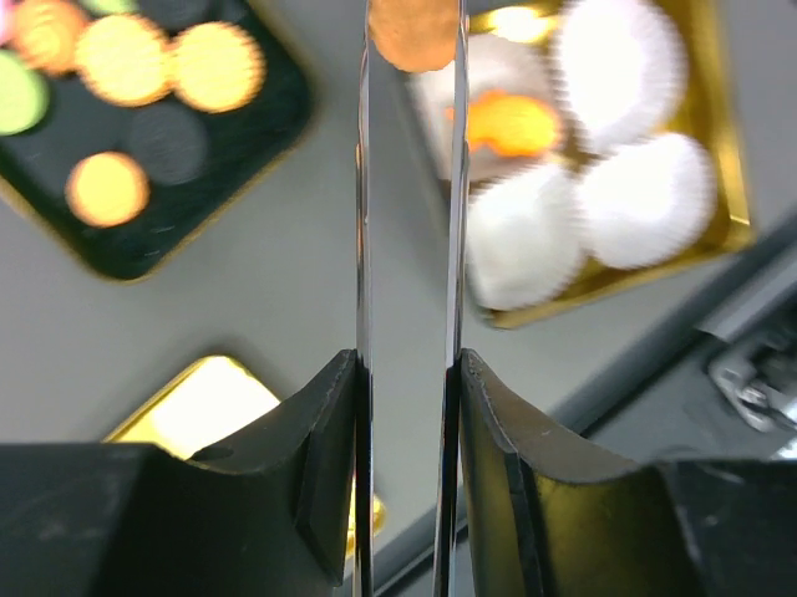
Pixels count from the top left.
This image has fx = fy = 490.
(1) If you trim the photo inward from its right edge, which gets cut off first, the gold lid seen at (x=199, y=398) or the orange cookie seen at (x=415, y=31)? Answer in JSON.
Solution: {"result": "the orange cookie"}
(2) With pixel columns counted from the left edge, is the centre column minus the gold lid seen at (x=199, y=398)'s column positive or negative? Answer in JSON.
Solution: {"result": "positive"}
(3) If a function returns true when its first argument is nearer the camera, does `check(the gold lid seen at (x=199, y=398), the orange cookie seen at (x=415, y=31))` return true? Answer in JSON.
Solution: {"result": "no"}
